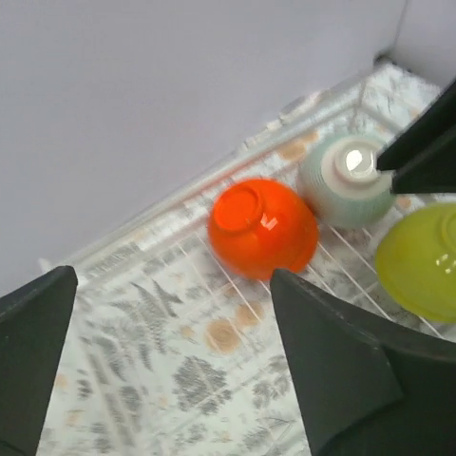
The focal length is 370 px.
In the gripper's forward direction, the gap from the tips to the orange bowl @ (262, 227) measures 6.0 inches.
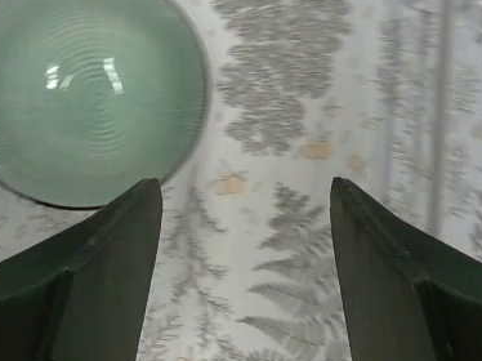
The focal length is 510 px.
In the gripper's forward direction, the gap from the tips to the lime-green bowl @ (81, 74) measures 4.2 inches.
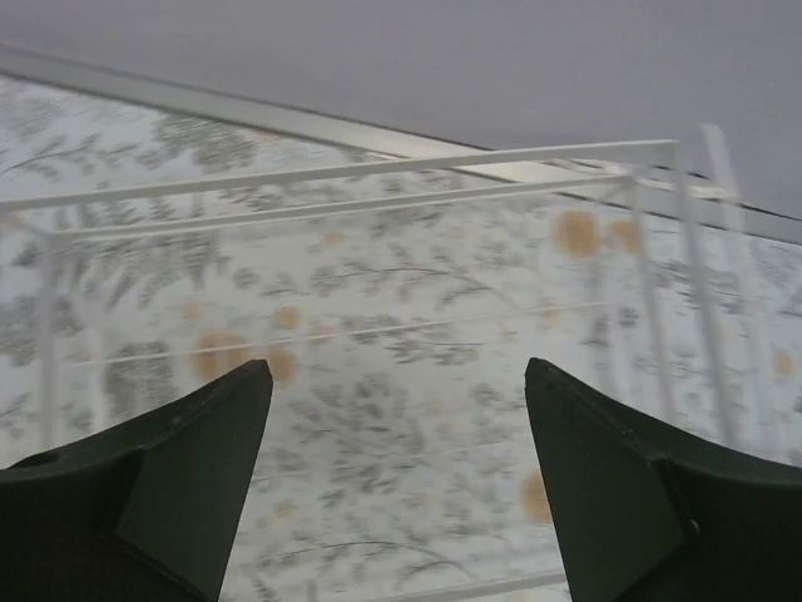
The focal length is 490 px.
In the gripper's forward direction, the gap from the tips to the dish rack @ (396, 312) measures 6.1 inches.
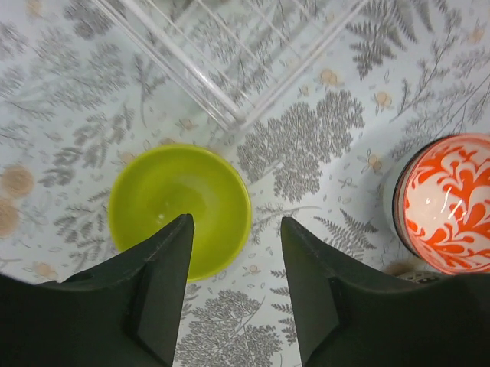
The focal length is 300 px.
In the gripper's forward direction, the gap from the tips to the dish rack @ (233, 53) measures 7.4 inches.
